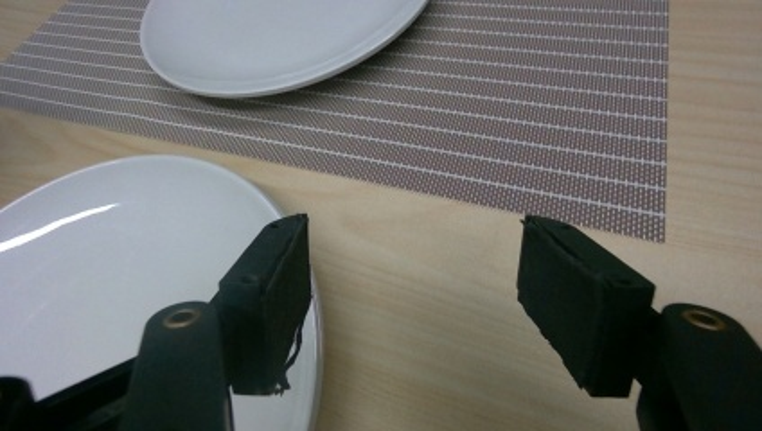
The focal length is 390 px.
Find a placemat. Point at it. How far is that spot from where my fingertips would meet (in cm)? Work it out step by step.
Where the fingertips would meet: pixel (410, 245), depth ≈ 11.2 cm
Placemat: pixel (500, 114), depth ≈ 19.7 cm
Forward = object depth - fingertip depth = 19.7 - 11.2 = 8.5 cm
Right of the fingertips ≈ 5.2 cm
Down from the fingertips ≈ -6.0 cm
Straight-line distance = √(forward² + right² + down²) = √(8.5² + 5.2² + (-6.0)²) = 11.6 cm
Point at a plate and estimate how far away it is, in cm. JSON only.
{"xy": [230, 49], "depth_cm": 25.4}
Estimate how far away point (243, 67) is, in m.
0.240
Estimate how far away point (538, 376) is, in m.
0.138
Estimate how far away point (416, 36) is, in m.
0.235
